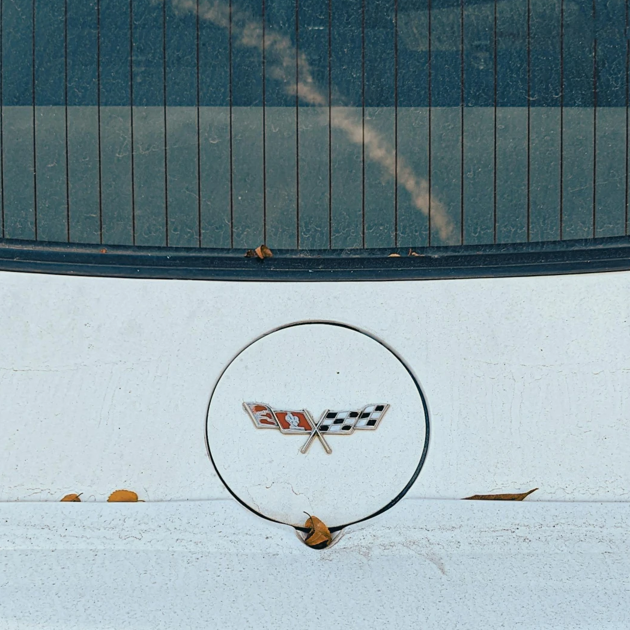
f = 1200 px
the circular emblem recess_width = 18.3 centimetres
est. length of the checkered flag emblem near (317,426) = 11.6 centimetres
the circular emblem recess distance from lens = 107.7 centimetres
